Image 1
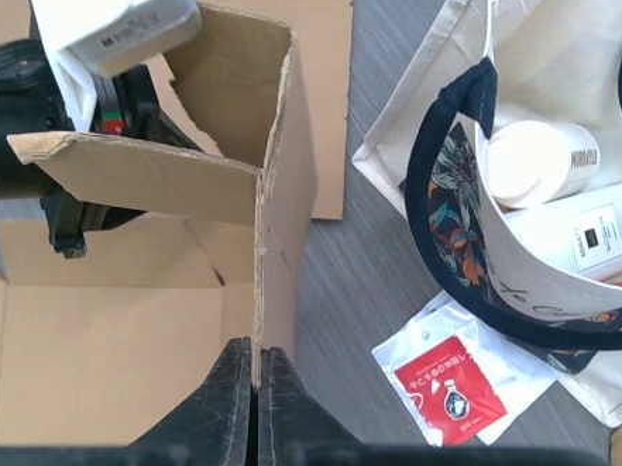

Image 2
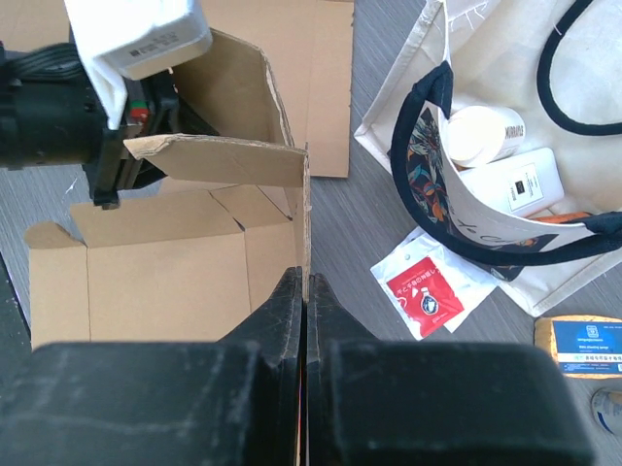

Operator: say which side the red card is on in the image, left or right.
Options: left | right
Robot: right
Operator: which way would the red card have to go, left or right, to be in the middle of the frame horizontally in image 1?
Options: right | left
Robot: left
